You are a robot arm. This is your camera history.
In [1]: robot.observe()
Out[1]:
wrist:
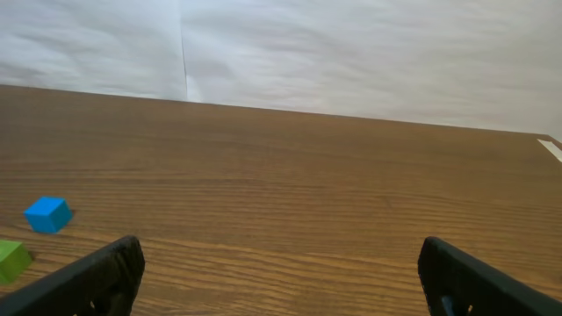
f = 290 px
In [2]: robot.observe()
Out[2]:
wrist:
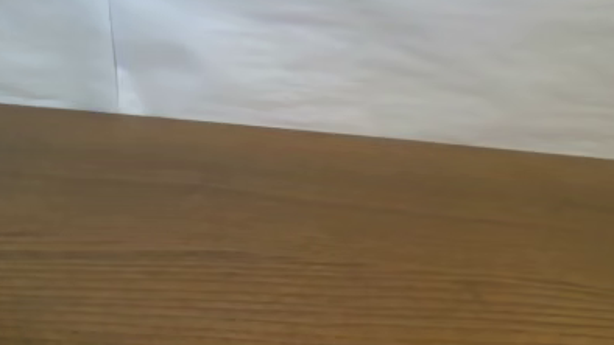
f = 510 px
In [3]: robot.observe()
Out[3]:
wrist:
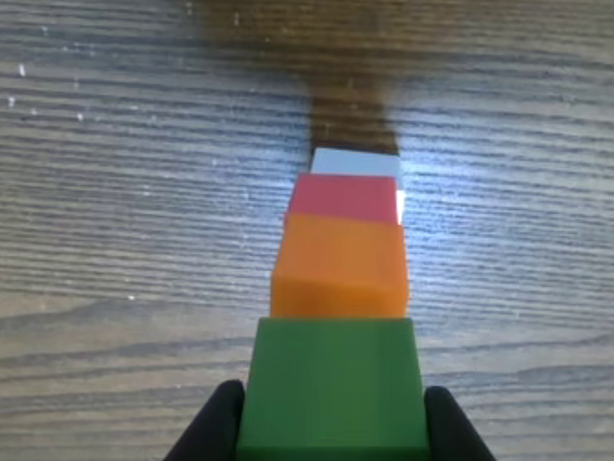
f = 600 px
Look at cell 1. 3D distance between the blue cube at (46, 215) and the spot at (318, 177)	32.9 cm
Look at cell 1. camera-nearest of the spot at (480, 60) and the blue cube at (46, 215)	the blue cube at (46, 215)
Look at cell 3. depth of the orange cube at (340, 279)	11.6 cm
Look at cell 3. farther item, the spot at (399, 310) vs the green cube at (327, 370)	the spot at (399, 310)
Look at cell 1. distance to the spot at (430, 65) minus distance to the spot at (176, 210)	20.0 cm
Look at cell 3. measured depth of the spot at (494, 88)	16.9 cm
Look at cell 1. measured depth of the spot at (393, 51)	54.4 cm
